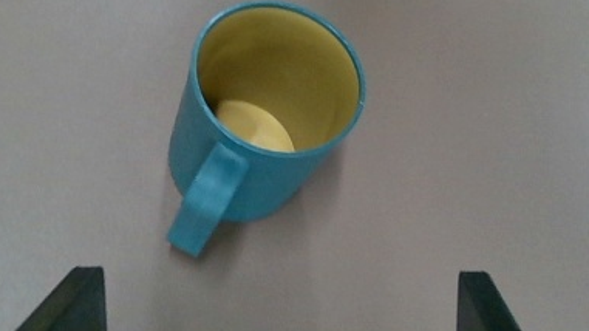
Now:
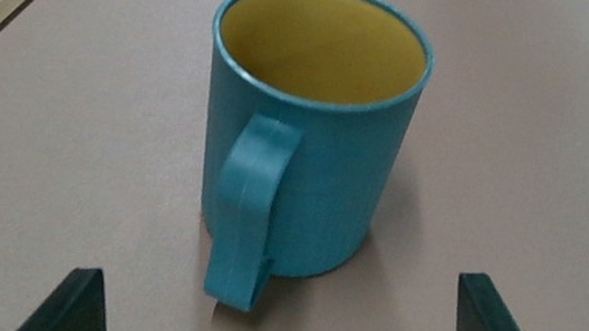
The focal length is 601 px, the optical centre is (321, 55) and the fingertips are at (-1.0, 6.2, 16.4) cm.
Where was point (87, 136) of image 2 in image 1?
[78, 76]
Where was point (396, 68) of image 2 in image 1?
[336, 93]
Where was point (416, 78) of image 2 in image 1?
[349, 117]
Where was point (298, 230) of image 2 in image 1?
[241, 203]
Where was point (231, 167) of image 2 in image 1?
[196, 186]
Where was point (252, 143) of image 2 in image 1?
[213, 169]
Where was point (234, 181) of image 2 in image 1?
[197, 196]
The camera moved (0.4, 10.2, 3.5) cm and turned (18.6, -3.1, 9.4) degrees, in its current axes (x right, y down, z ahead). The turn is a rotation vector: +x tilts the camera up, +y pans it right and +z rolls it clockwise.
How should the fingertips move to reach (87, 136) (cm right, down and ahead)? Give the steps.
In image 1: (78, 76)
Lens distortion: small
Corrected for the turn = (78, 76) rotated by (-18.6, 3.1, -9.4) degrees = (122, 318)
Disparity in y = 318 - 136 = 182 px
Pixels from centre = 318 - 55 = 263 px
Depth = (focal length × move down - pixels from centre × move ahead) / disparity = (601 × 10.2 - 263 × 3.5) / 182 = (6130.2 - 920.5) / 182 = 5209.7 / 182 = 28.6 cm
Right of the camera = (x - centre x) × depth / focal length = (87 - 321) × 28.6 / 601 = -11.1 cm
Down from the camera = (y - centre y) × depth / focal length = (136 - 55) × 28.6 / 601 = 3.9 cm
From the fingertips = (right, down, depth) - fingertips = (-11.1, 3.9, 28.6) - (-1.0, 6.2, 16.4) = (-10.1, -2.3, 12.2) cm
Between the fingers? no
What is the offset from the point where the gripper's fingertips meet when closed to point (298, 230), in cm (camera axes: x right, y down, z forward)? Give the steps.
In image 1: (241, 203)
Lens distortion: small
Corrected for the turn = (241, 203) rotated by (-18.6, 3.1, -9.4) degrees = (311, 445)
Disparity in y = 445 - 230 = 215 px
Pixels from centre = 445 - 55 = 390 px
Depth = (focal length × move down - pixels from centre × move ahead) / disparity = (601 × 10.2 - 390 × 3.5) / 215 = (6130.2 - 1365) / 215 = 4765.2 / 215 = 22.2 cm
Right of the camera = (x - centre x) × depth / focal length = (298 - 321) × 22.2 / 601 = -0.8 cm
Down from the camera = (y - centre y) × depth / focal length = (230 - 55) × 22.2 / 601 = 6.5 cm
From the fingertips = (right, down, depth) - fingertips = (-0.8, 6.5, 22.2) - (-1.0, 6.2, 16.4) = (0.2, 0.3, 5.8) cm
Between the fingers? no
